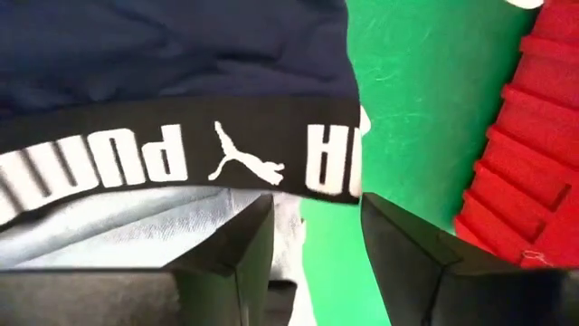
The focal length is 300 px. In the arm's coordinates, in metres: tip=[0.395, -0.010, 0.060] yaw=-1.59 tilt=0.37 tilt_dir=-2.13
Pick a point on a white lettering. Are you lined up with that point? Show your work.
White lettering: at (169, 145)
Spot straight below the gripper: (267, 135)
Error right in the picture ≈ -0.050 m
Error up in the picture ≈ 0.008 m (measured parallel to the ground, though from here the point appears below the landing spot)
Picture right, in the arm's axes = (cos(yaw), sin(yaw)) = (cos(-1.59), sin(-1.59)) = (-0.019, -1.000)
Picture up, in the arm's axes = (-sin(yaw), cos(yaw)) = (1.000, -0.019)
Move = error right · picture right + error up · picture up = -0.050 · (-0.019, -1.000) + 0.008 · (1.000, -0.019) = (0.009, 0.050) m
Goal = tip + move = (0.395, -0.010) + (0.009, 0.050) = (0.404, 0.040) m
Length of the move = √(0.009² + 0.050²) = 0.051 m
Lined up (within 0.02 m)? 0.051 ≥ 0.02, so no
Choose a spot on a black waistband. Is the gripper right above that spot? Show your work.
Black waistband: at (268, 161)
Spot straight below the gripper: (267, 135)
Error right in the picture ≈ -0.006 m
Error up in the picture ≈ -0.003 m
Picture right, in the arm's axes = (cos(yaw), sin(yaw)) = (cos(-1.59), sin(-1.59)) = (-0.019, -1.000)
Picture up, in the arm's axes = (-sin(yaw), cos(yaw)) = (1.000, -0.019)
Move = error right · picture right + error up · picture up = -0.006 · (-0.019, -1.000) + (-0.003) · (1.000, -0.019) = (-0.003, 0.006) m
Goal = tip + move = (0.395, -0.010) + (-0.003, 0.006) = (0.392, -0.004) m
Length of the move = √((-0.003)² + 0.006²) = 0.007 m
Lined up (within 0.02 m)? 0.007 < 0.02, so yes
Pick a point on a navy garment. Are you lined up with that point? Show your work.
Navy garment: at (91, 51)
Spot straight below the gripper: (267, 135)
Error right in the picture ≈ -0.072 m
Error up in the picture ≈ 0.051 m
Picture right, in the arm's axes = (cos(yaw), sin(yaw)) = (cos(-1.59), sin(-1.59)) = (-0.019, -1.000)
Picture up, in the arm's axes = (-sin(yaw), cos(yaw)) = (1.000, -0.019)
Move = error right · picture right + error up · picture up = -0.072 · (-0.019, -1.000) + 0.051 · (1.000, -0.019) = (0.052, 0.071) m
Goal = tip + move = (0.395, -0.010) + (0.052, 0.071) = (0.447, 0.061) m
Length of the move = √(0.052² + 0.071²) = 0.088 m
Lined up (within 0.02 m)? 0.088 ≥ 0.02, so no
